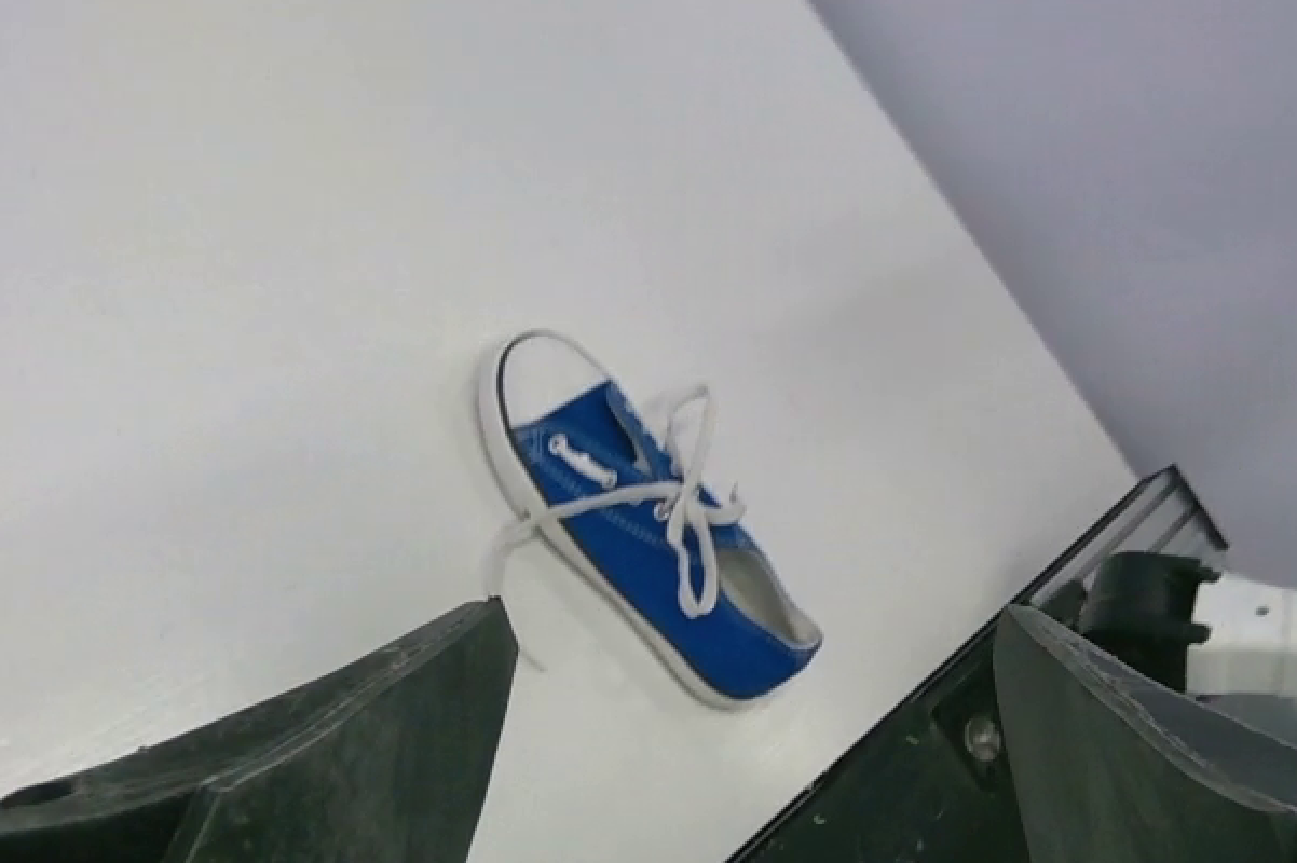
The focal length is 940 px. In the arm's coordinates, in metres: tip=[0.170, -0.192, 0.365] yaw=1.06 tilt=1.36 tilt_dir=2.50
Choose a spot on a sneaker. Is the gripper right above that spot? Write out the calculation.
Sneaker: at (639, 540)
Where the gripper would land: (391, 834)
Gap right in the image ≈ 0.096 m
Gap up in the image ≈ 0.157 m
Image right, in the arm's axes = (cos(yaw), sin(yaw)) = (cos(1.06), sin(1.06)) = (0.489, 0.872)
Image up, in the arm's axes = (-sin(yaw), cos(yaw)) = (-0.872, 0.489)
Move = gap right * image right + gap up * image up = 0.096 * (0.489, 0.872) + 0.157 * (-0.872, 0.489) = (-0.090, 0.160) m
Target = tip + move = (0.170, -0.192) + (-0.090, 0.160) = (0.080, -0.032) m
Distance to move = sqrt((-0.090)^2 + 0.160^2) = 0.184 m
Lined up (within 0.02 m)? 0.184 >= 0.02, so no
